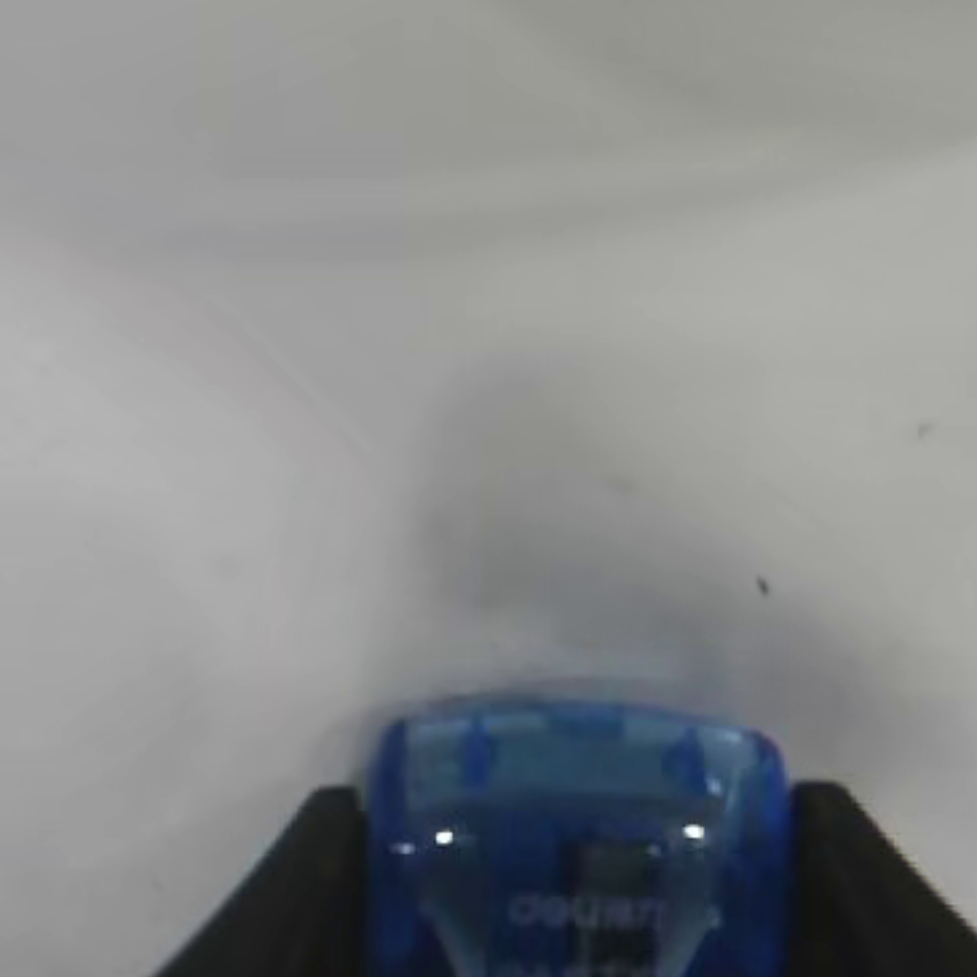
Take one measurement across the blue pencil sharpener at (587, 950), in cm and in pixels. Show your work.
Real span ≈ 3.3 cm
Opposite edges: (370, 950), (780, 950)
Apparent span = 780 - 370 = 410 px
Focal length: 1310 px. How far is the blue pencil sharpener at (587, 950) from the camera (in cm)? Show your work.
Distance from the camera = focal length · real span / apparent span = 1310 · 3.3 / 410 = 10.5 cm
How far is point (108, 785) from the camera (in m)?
0.118
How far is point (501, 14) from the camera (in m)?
0.111
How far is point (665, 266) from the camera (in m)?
0.116
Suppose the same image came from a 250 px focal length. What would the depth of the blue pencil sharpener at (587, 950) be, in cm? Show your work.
Distance from the camera = focal length · real span / apparent span = 250 · 3.3 / 410 = 2.0 cm
